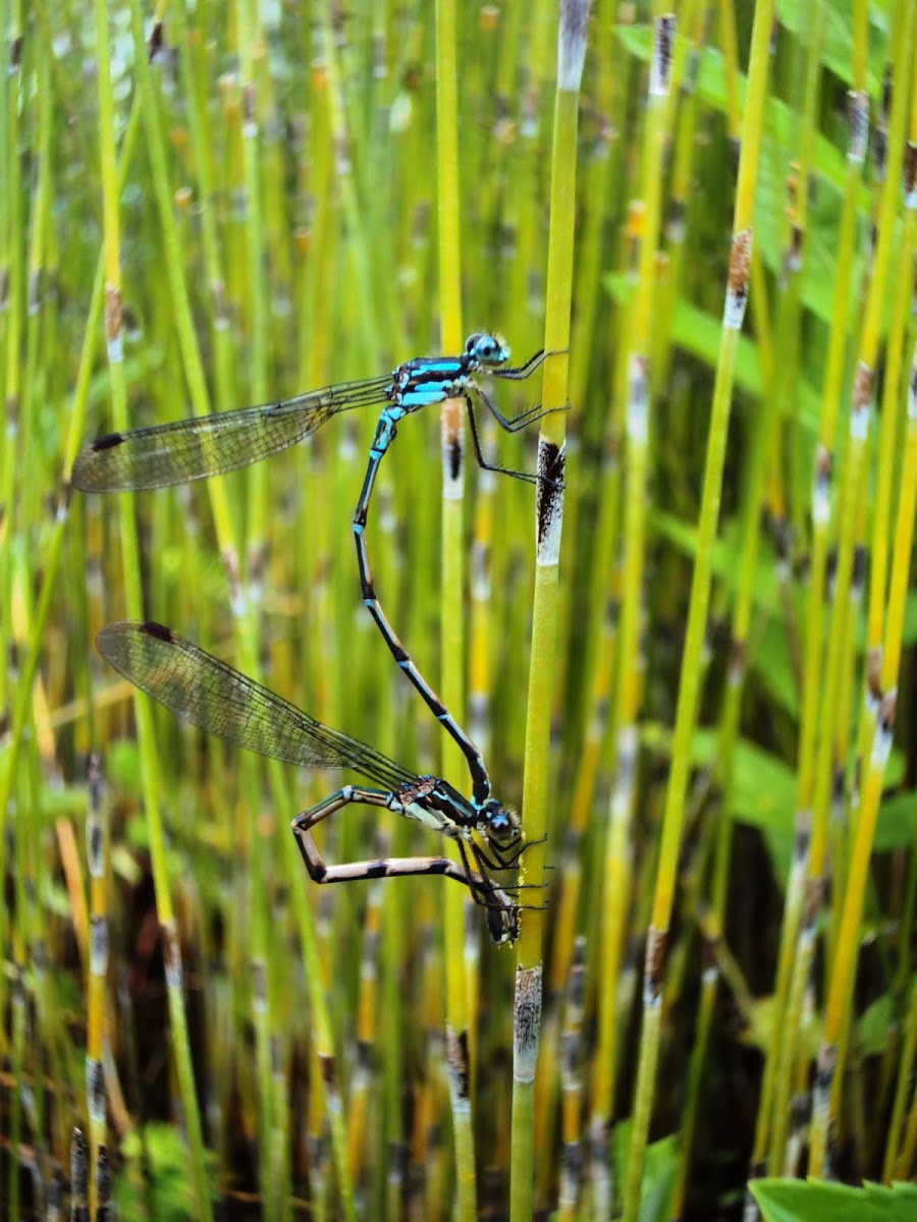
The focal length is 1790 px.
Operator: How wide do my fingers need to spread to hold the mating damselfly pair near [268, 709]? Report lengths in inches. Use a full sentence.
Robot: Edge to edge, the mating damselfly pair near [268, 709] spans 1.4 in.
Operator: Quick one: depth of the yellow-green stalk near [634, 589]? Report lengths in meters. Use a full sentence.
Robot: The yellow-green stalk near [634, 589] lies at roughly 0.135 m from the camera.
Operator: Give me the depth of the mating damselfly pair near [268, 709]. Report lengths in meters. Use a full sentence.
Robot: The distance between the lens and the mating damselfly pair near [268, 709] is 0.143 m.
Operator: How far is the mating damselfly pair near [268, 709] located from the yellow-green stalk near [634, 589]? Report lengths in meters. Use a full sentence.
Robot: The real-world distance between the mating damselfly pair near [268, 709] and the yellow-green stalk near [634, 589] is approximately 0.031 m.
